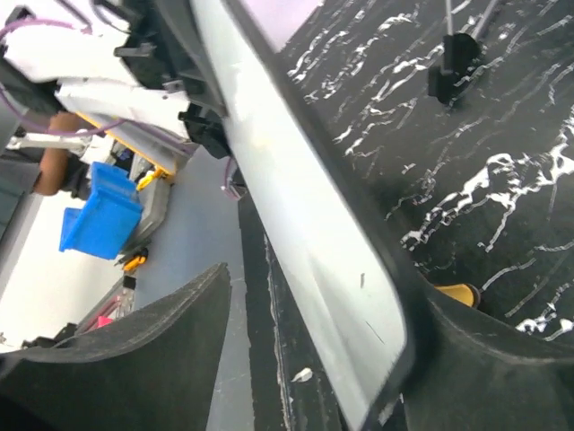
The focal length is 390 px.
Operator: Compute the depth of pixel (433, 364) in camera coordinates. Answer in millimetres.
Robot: 91mm.
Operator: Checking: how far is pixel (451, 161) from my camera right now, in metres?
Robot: 0.370m.
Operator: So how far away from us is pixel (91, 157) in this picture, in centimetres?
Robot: 146.5cm.
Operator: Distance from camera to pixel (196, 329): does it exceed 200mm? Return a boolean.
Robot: False
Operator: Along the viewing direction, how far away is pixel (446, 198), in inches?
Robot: 14.1in.
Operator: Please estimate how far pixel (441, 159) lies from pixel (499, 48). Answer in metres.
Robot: 0.129m.
